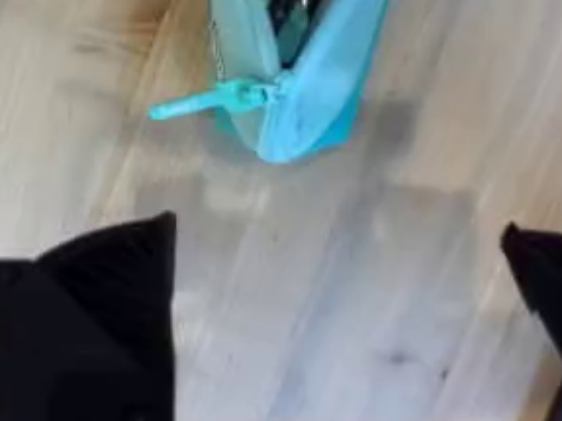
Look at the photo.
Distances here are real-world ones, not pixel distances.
Going straight from pixel (179, 28) to pixel (463, 171) covers 18 cm.
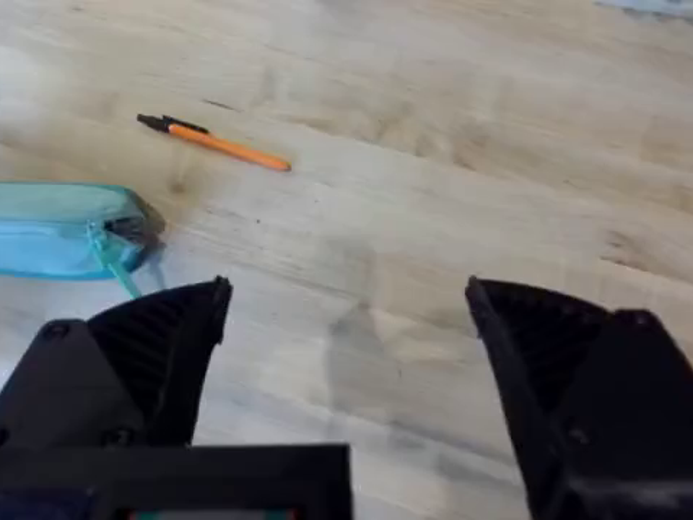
Going straight from pixel (640, 275) to pixel (451, 137) covers 19 cm.
